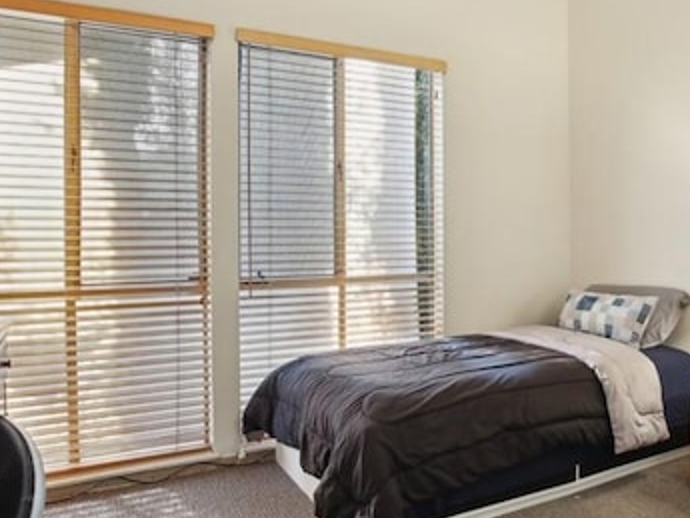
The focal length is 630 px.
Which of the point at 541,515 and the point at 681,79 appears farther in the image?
the point at 681,79

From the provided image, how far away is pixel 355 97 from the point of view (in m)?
3.72

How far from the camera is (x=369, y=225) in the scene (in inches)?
149

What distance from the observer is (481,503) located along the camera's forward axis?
8.61 feet

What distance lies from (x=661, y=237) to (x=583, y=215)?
0.66 meters

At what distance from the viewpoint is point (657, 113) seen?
142 inches

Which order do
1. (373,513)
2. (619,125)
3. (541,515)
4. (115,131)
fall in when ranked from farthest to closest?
(619,125)
(115,131)
(541,515)
(373,513)

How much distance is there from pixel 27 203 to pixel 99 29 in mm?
902

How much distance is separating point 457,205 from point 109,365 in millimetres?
2205

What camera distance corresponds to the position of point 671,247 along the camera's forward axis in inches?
140

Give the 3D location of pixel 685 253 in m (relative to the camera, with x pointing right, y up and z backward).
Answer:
(1.98, 0.03, -3.46)

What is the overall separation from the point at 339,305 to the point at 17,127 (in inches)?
72.8

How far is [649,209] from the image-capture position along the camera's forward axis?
3.68 meters

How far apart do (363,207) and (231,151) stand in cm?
85

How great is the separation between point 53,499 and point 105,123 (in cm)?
177

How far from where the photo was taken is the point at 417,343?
136 inches

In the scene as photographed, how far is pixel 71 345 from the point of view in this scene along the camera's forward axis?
3.15m

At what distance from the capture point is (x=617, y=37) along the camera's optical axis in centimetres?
386

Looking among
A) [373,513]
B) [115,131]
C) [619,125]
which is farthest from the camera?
[619,125]

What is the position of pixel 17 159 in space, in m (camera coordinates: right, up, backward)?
(-1.49, 0.46, -3.02)

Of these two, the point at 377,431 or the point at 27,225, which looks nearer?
the point at 377,431

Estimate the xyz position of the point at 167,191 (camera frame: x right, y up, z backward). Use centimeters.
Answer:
(-89, 35, -329)

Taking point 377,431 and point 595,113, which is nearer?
point 377,431
